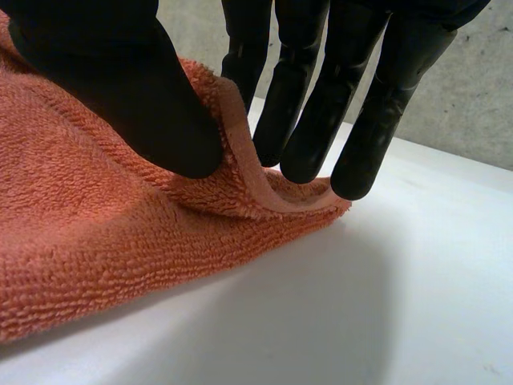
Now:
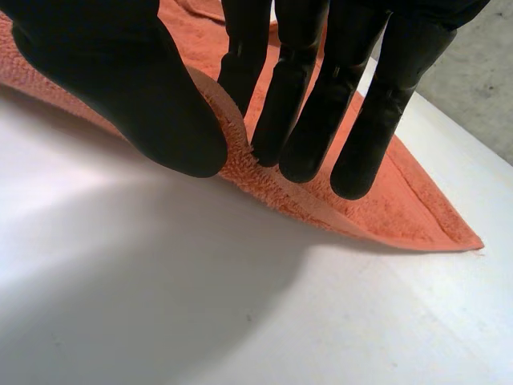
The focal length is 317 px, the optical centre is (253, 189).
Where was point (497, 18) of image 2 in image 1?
[504, 35]
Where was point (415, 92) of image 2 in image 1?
[437, 150]
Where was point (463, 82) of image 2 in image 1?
[496, 119]
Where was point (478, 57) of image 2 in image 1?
[502, 84]
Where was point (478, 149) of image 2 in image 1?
out of view
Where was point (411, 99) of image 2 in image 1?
[440, 161]
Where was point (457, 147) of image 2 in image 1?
out of view
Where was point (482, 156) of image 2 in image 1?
out of view
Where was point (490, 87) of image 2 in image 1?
out of view
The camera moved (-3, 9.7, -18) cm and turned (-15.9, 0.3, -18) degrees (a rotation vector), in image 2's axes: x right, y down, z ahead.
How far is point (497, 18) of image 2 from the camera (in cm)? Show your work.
In image 1: (504, 35)
Lens distortion: small
Corrected for the turn = (504, 35) rotated by (15.9, -0.3, 18) degrees = (596, 17)
Parallax in x = 596 - 497 = 99 px
Pixels from centre = 596 - 253 = 343 px
Depth = (focal length * move right - pixels from centre * move ahead) / parallax = (317 * (-3) - 343 * (-18)) / 99 = (-951 - (-6174)) / 99 = 5223 / 99 = 52.8 cm
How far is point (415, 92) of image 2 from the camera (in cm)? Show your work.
In image 1: (437, 150)
Lens distortion: small
Corrected for the turn = (437, 150) rotated by (15.9, -0.3, 18) degrees = (461, 121)
Parallax in x = 461 - 415 = 46 px
Pixels from centre = 461 - 253 = 208 px
Depth = (focal length * move right - pixels from centre * move ahead) / parallax = (317 * (-3) - 208 * (-18)) / 46 = (-951 - (-3744)) / 46 = 2793 / 46 = 60.7 cm
